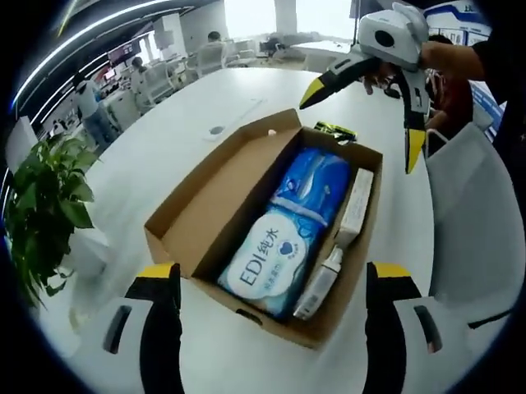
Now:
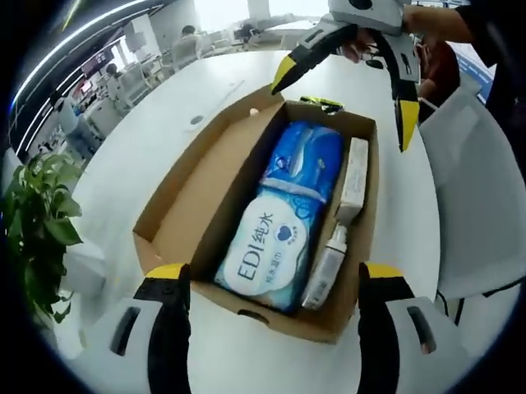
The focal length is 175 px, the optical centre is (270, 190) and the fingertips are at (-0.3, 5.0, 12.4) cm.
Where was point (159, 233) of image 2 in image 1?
[169, 232]
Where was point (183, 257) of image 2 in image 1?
[192, 257]
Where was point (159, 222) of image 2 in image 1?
[171, 222]
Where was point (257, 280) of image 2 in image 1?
[257, 286]
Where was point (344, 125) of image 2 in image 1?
[353, 155]
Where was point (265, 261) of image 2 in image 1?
[265, 270]
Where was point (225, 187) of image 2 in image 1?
[239, 200]
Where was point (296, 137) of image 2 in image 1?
[307, 163]
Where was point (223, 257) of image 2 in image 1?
[229, 262]
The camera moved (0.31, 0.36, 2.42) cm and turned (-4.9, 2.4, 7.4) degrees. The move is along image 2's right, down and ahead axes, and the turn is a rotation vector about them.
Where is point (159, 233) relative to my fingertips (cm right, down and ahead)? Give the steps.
Match in image 1: (169, 232)
Lens distortion: too large to triangulate
Depth ≈ 23.3 cm
Right of the camera ≈ -17.9 cm
Down from the camera ≈ 6.9 cm
Offset = (right, down, depth) − fingertips = (-17.9, 6.9, 23.3) − (-0.3, 5.0, 12.4) = (-17.6, 1.9, 10.9) cm
Between the fingers? no
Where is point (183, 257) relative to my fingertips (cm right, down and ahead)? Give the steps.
Match in image 1: (192, 257)
Lens distortion: too large to triangulate
Depth ≈ 15.6 cm
Right of the camera ≈ -9.0 cm
Down from the camera ≈ 6.9 cm
Offset = (right, down, depth) − fingertips = (-9.0, 6.9, 15.6) − (-0.3, 5.0, 12.4) = (-8.7, 1.9, 3.2) cm
Between the fingers? no
